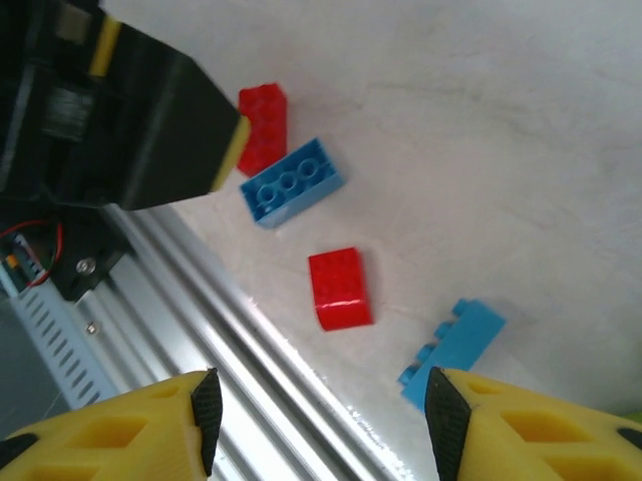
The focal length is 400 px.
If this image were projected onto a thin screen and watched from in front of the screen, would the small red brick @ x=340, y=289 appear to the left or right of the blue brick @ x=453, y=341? left
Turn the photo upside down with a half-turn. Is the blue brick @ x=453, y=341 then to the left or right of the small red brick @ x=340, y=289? left
